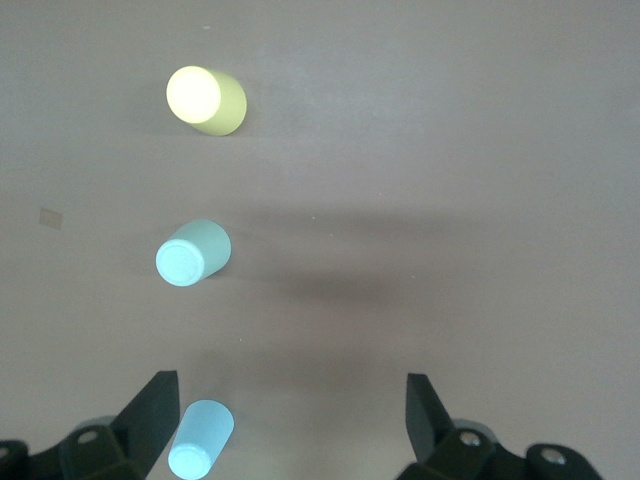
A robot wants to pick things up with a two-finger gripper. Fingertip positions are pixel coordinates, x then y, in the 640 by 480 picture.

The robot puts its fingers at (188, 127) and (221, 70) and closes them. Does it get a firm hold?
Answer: Yes

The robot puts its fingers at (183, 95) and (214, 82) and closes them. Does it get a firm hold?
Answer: No

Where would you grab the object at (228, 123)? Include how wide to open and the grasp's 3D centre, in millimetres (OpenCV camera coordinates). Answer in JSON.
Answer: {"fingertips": [[196, 137], [218, 63]], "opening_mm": 82, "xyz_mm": [-127, -155, 424]}

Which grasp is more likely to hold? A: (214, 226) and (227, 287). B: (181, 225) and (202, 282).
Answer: B

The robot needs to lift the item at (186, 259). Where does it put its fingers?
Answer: [[170, 225], [214, 282]]

